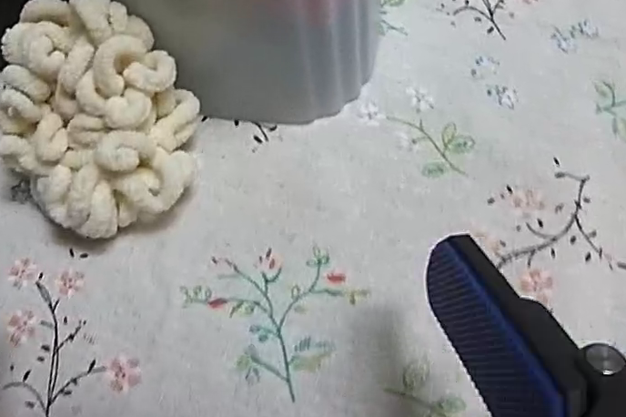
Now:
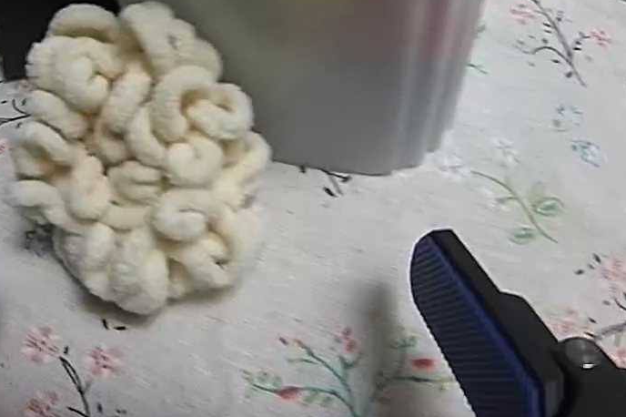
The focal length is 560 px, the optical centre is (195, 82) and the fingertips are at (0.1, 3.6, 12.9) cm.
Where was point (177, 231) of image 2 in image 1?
[114, 162]
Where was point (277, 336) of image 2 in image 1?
[209, 256]
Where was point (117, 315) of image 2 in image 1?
[79, 243]
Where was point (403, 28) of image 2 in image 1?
out of view
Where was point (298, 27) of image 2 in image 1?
[206, 1]
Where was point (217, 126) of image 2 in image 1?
[144, 80]
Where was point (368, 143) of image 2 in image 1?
[285, 95]
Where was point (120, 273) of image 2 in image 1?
[73, 200]
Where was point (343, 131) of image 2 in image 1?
[261, 86]
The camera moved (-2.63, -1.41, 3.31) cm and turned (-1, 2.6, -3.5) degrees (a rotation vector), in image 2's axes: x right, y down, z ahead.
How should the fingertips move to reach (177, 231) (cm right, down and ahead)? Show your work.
Match in image 1: (114, 162)
Lens distortion: small
Without the rotation = (114, 162) rotated by (1, -2.6, 3.5) degrees = (84, 147)
Shift in x = 84 - 177 = -93 px
Pixels from centre = 84 - 195 = -111 px
Depth = (focal length * move right - pixels from centre * move ahead) / shift = (560 * (-2.63) - (-111) * 3.31) / (-93) = (-1472.8 - (-367.41)) / (-93) = -1105.39 / (-93) = 11.9 cm
Right of the camera = (x - centre x) * depth / focal length = (177 - 195) * 11.9 / 560 = -0.4 cm
Down from the camera = (y - centre y) * depth / focal length = (231 - 82) * 11.9 / 560 = 3.2 cm
Offset = (right, down, depth) - fingertips = (-0.4, 3.2, 11.9) - (0.1, 3.6, 12.9) = (-0.5, -0.4, -1.0) cm
Between the fingers? yes
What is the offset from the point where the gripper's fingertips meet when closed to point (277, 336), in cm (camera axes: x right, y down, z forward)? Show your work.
Match in image 1: (209, 256)
Lens distortion: significant, but it mostly cancels in the depth
Without the rotation = (209, 256) rotated by (1, -2.6, 3.5) degrees = (173, 245)
Shift in x = 173 - 277 = -104 px
Pixels from centre = 173 - 195 = -22 px
Depth = (focal length * move right - pixels from centre * move ahead) / shift = (560 * (-2.63) - (-22) * 3.31) / (-104) = (-1472.8 - (-72.82)) / (-104) = -1399.98 / (-104) = 13.5 cm
Right of the camera ~ 2.1 cm
Down from the camera ~ 6.6 cm
Offset = (right, down, depth) - fingertips = (2.1, 6.6, 13.5) - (0.1, 3.6, 12.9) = (2.0, 3.0, 0.6) cm
Between the fingers? no
